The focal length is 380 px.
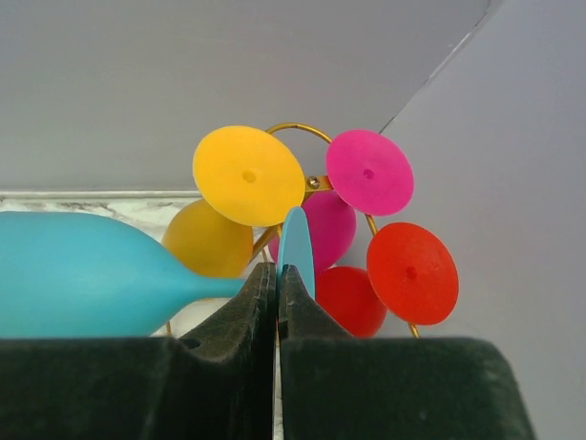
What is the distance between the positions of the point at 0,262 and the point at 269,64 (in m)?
0.322

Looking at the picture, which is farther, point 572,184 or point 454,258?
point 454,258

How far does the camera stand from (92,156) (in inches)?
18.96

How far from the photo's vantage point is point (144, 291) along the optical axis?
170 mm

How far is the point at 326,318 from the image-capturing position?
0.291 feet

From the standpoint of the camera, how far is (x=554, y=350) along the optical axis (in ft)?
1.182

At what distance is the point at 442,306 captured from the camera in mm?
257

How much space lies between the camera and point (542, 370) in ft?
1.216

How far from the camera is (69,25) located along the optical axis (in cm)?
31.9

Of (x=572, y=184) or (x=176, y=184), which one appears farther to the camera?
(x=176, y=184)

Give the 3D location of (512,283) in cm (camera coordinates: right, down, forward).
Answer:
(23.5, 6.8, 39.6)

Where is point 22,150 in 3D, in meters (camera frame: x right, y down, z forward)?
(-0.324, -0.083, 0.443)

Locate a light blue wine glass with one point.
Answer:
(71,273)

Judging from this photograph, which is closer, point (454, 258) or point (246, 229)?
point (246, 229)

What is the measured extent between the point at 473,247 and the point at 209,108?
35.4 cm

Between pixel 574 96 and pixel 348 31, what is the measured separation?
221 mm

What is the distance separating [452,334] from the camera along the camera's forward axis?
465 millimetres

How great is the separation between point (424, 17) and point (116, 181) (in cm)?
45.2
